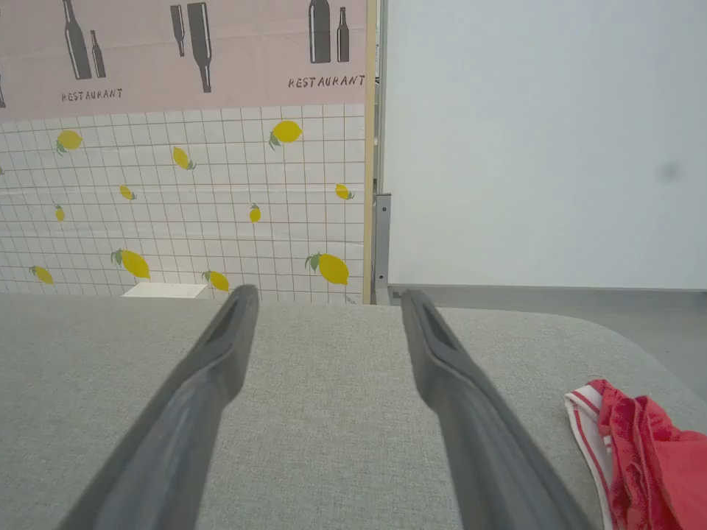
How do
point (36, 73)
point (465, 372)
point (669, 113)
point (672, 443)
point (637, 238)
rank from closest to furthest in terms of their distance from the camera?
1. point (465, 372)
2. point (672, 443)
3. point (36, 73)
4. point (669, 113)
5. point (637, 238)

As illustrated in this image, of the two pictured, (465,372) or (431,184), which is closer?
(465,372)

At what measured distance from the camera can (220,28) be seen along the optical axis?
78.6 cm

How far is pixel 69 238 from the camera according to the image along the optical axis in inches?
39.64

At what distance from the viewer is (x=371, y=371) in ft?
1.156

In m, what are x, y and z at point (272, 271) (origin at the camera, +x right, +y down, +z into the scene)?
(-0.227, 0.018, 1.010)

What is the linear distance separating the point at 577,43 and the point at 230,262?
1.044 metres

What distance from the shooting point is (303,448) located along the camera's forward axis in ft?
0.874

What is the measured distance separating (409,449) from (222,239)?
2.759ft

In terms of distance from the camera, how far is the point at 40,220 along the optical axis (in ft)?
3.250

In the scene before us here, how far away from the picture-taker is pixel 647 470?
0.707 feet

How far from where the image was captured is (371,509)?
0.230 meters

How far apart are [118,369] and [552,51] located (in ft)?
3.699

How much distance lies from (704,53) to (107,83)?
146.5 cm

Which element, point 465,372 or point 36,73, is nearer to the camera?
point 465,372

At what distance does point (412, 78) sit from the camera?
96.2 centimetres

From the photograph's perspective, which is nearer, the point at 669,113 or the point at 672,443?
the point at 672,443

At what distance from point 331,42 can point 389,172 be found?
377 mm

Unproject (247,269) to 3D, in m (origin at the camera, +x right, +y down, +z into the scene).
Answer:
(-0.300, 0.014, 1.013)

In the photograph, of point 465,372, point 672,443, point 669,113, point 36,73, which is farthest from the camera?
point 669,113

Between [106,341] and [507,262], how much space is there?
3.505 ft

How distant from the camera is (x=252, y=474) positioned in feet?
0.805

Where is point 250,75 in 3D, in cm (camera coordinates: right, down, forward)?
(-23.9, -44.2, 82.3)
